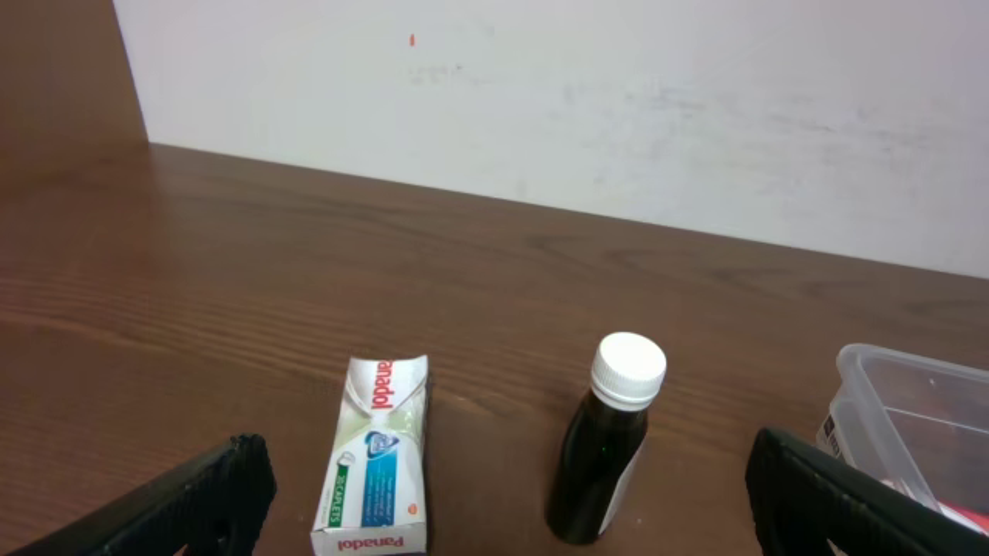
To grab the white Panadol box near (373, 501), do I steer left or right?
Left
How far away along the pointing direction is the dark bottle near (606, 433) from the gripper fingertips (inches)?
3.8 in
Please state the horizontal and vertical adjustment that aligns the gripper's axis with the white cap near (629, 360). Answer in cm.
Right by 5.6 cm and down by 5.2 cm
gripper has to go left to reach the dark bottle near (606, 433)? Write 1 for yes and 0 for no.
0
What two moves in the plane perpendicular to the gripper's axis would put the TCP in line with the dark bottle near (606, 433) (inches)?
Right by 1.9 in and down by 3.4 in
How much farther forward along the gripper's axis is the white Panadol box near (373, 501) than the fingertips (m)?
0.093 m
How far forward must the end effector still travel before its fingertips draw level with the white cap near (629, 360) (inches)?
4.2 in
